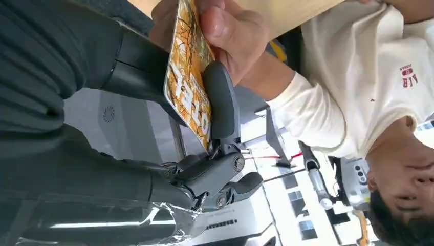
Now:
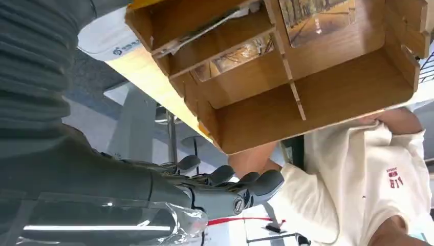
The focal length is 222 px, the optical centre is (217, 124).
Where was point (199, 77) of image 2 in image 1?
out of view
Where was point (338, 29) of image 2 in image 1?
out of view
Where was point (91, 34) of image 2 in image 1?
out of view
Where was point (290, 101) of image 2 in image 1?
out of view
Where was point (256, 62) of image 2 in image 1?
out of view
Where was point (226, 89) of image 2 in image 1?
out of view
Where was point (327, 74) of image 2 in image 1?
out of view
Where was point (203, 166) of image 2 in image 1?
hidden
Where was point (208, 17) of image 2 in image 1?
out of view
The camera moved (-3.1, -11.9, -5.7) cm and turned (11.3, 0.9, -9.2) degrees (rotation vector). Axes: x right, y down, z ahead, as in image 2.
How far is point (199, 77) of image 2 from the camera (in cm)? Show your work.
Same point in image 1: out of view, so can't triangulate
Depth ≈ 24.7 cm
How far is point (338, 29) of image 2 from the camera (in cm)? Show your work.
Same point in image 1: out of view, so can't triangulate
Depth ≈ 21.3 cm
